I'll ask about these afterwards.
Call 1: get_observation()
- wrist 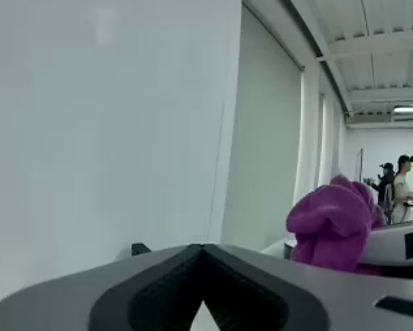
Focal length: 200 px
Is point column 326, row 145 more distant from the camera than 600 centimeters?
No.
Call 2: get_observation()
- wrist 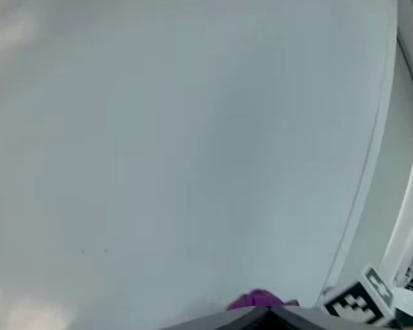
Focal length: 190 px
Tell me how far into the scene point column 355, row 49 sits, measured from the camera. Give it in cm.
Roughly 42.0 centimeters.
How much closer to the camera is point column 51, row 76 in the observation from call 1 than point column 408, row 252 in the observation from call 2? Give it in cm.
91.9 centimeters.
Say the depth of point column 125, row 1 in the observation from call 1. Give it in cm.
Roughly 54.1 centimeters.
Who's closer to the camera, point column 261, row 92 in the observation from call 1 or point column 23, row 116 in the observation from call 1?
Point column 23, row 116 in the observation from call 1.
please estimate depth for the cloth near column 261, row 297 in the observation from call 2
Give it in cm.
Roughly 22.8 centimeters.
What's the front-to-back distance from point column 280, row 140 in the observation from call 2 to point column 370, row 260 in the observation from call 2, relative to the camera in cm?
Roughly 76.4 centimeters.
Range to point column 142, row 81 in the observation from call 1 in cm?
Roughly 64.0 centimeters.
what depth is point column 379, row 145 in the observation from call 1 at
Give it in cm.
Roughly 359.4 centimeters.
